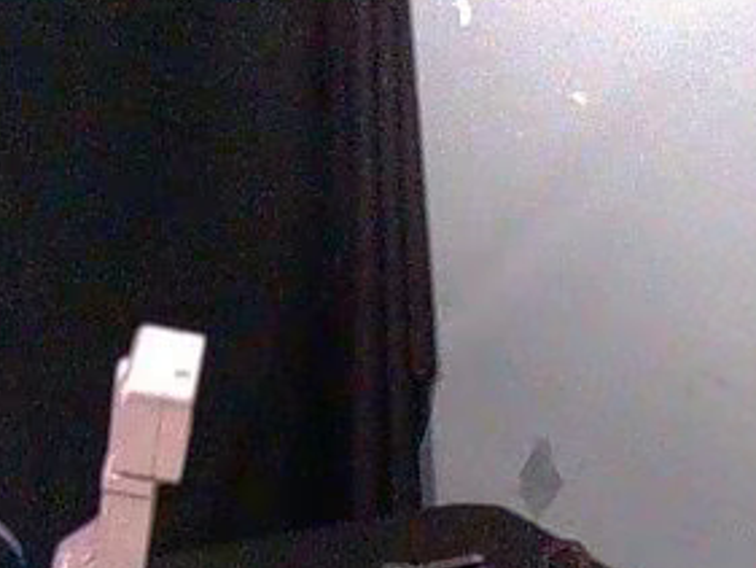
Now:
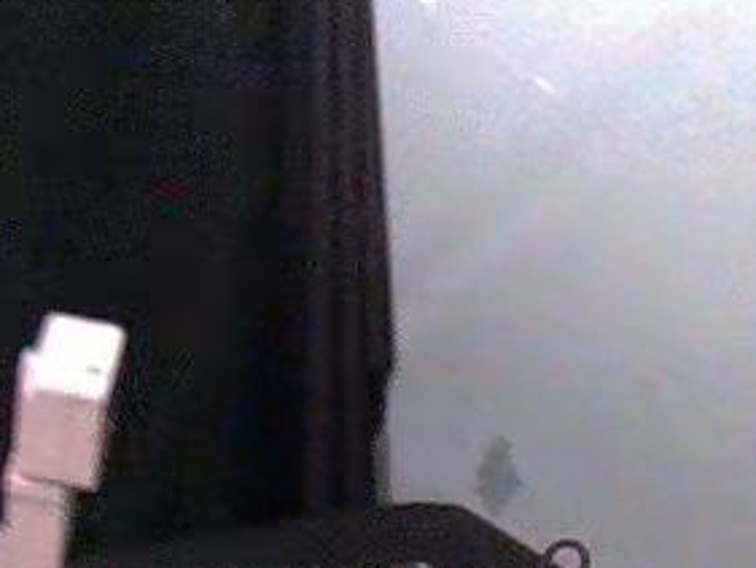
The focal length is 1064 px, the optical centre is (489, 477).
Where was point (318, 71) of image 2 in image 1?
[360, 86]
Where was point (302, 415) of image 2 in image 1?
[349, 418]
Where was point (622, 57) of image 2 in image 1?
[655, 70]
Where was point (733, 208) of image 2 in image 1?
out of view
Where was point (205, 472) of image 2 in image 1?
[257, 474]
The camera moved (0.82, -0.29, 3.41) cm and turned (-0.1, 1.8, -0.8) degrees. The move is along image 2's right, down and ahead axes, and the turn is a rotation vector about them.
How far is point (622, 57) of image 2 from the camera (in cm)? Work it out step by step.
Match in image 1: (655, 70)
Lens distortion: small
Without the rotation = (655, 70) rotated by (0.1, -1.8, 0.8) degrees = (627, 72)
Parallax in y = 72 − 57 = 15 px
Pixels from centre = 72 − 477 = -405 px
Depth = (focal length × move down − pixels from centre × move ahead) / parallax = (1064 × (-0.29) − (-405) × 3.41) / 15 = (-308.56 − (-1381.05)) / 15 = 1072.49 / 15 = 71.5 cm
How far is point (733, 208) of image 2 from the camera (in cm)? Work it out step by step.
Match in image 1: out of view, so can't triangulate
Depth by eye ≈ 65.2 cm
